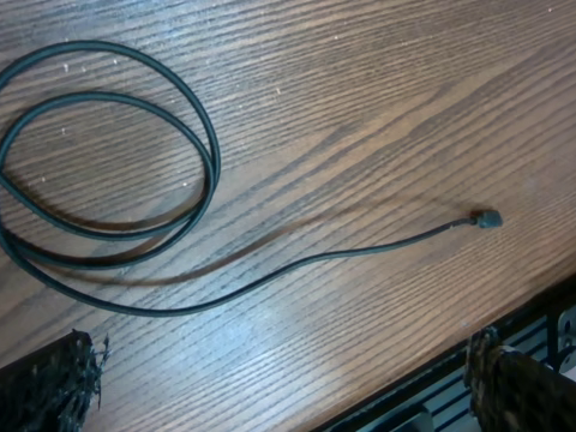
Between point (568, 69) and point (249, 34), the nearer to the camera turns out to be point (249, 34).
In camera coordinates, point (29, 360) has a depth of 0.076 m.
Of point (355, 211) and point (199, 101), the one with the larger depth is point (355, 211).
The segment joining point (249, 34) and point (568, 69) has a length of 0.234 m.
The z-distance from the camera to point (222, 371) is 0.244 m.
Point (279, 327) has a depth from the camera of 0.250 m.
